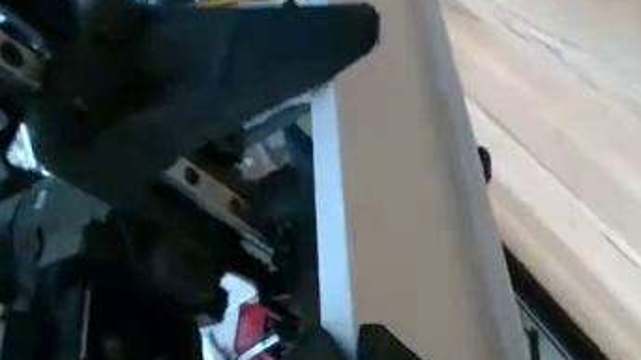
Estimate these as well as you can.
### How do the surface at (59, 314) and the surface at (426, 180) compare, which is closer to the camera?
the surface at (426, 180)

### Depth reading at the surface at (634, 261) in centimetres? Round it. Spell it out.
thirty-five centimetres

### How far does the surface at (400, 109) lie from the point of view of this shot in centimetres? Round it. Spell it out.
fifteen centimetres

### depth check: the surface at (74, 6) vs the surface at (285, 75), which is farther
the surface at (74, 6)

